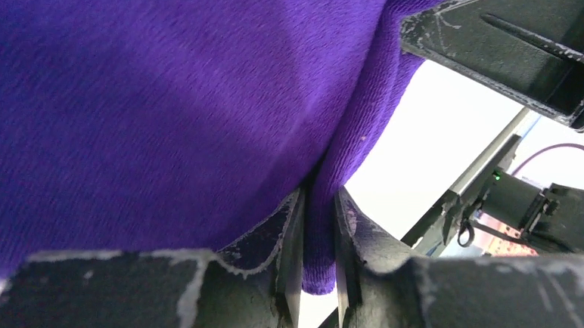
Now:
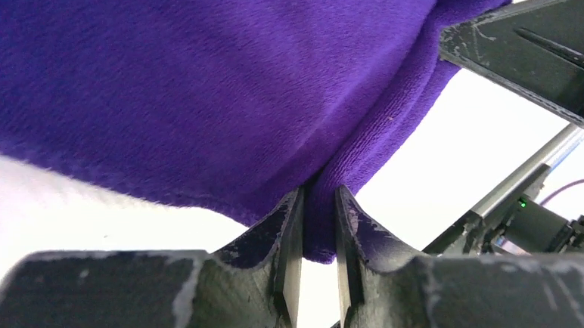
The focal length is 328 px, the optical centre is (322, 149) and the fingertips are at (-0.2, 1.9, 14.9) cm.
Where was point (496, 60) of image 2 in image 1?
[463, 50]
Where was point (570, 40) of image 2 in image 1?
[539, 25]
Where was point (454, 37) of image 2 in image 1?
[416, 27]
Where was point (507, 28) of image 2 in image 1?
[472, 14]
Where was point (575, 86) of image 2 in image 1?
[545, 74]
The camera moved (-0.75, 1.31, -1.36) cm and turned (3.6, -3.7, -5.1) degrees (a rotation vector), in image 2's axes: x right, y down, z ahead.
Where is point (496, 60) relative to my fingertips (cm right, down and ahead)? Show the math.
In image 1: (463, 50)
Lens distortion: small
With the camera's turn undone = (463, 50) rotated by (-3.6, 3.7, 5.1) degrees = (494, 83)
Disparity in y = 83 - 60 = 23 px
Pixels from centre = 83 - 149 = -66 px
Depth = (focal length * move down - pixels from centre * move ahead) / disparity = (328 * 1.31 - (-66) * (-1.36)) / 23 = (429.68 - 89.76) / 23 = 339.92 / 23 = 14.8 cm
Right of the camera ≈ 8.0 cm
Down from the camera ≈ -4.1 cm
From the fingertips = (right, down, depth) - fingertips = (8.0, -4.1, 14.8) - (-0.2, 1.9, 14.9) = (8.2, -6.0, -0.1) cm
Between the fingers? no
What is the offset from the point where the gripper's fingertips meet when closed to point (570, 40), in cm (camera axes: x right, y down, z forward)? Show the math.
In image 1: (539, 25)
Lens distortion: small
With the camera's turn undone = (539, 25) rotated by (-3.6, 3.7, 5.1) degrees = (576, 64)
Disparity in y = 64 - 40 = 24 px
Pixels from centre = 64 - 149 = -85 px
Depth = (focal length * move down - pixels from centre * move ahead) / disparity = (328 * 1.31 - (-85) * (-1.36)) / 24 = (429.68 - 115.6) / 24 = 314.08 / 24 = 13.1 cm
Right of the camera ≈ 10.1 cm
Down from the camera ≈ -4.4 cm
From the fingertips = (right, down, depth) - fingertips = (10.1, -4.4, 13.1) - (-0.2, 1.9, 14.9) = (10.3, -6.3, -1.8) cm
Between the fingers? no
